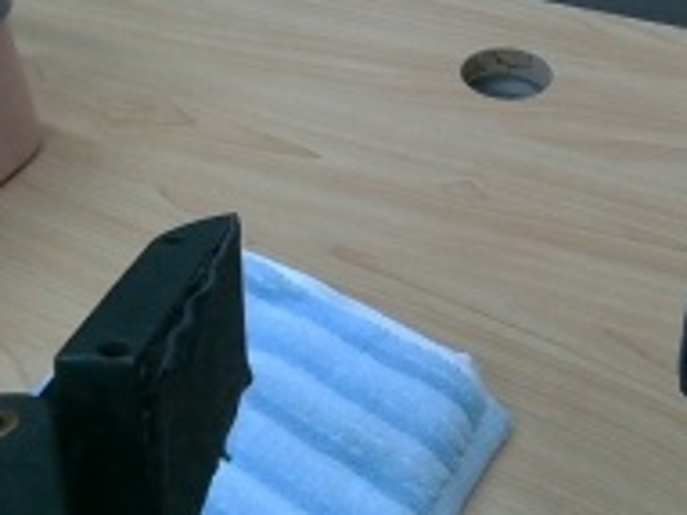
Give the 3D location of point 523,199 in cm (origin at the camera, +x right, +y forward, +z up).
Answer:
(8.1, 34.6, 2.6)

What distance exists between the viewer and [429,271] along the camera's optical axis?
1.052 feet

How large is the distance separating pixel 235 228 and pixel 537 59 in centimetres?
36.5

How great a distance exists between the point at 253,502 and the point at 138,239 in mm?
147

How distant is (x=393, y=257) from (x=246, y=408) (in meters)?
0.099

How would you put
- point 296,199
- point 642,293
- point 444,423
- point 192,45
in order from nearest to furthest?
point 444,423
point 642,293
point 296,199
point 192,45

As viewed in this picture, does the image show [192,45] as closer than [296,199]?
No

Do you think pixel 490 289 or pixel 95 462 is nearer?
pixel 95 462

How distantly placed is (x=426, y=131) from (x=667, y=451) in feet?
0.629

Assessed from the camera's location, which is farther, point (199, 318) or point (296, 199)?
point (296, 199)

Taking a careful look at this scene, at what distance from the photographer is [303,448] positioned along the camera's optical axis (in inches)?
9.82

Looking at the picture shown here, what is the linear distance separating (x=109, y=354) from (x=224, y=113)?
1.136ft

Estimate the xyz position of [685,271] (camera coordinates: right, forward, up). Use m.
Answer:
(0.140, 0.311, -0.006)

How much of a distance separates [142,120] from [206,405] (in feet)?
1.123

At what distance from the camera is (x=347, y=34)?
1.485ft

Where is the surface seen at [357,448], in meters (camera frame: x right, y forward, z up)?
(0.005, 0.246, -0.059)

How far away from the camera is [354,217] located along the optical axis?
0.346 meters

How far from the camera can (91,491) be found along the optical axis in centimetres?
7.2

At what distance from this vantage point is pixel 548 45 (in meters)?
0.433

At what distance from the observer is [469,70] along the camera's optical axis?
1.380ft

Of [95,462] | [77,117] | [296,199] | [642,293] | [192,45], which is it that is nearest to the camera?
[95,462]

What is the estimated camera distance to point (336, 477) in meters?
0.242

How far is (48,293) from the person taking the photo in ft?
1.072
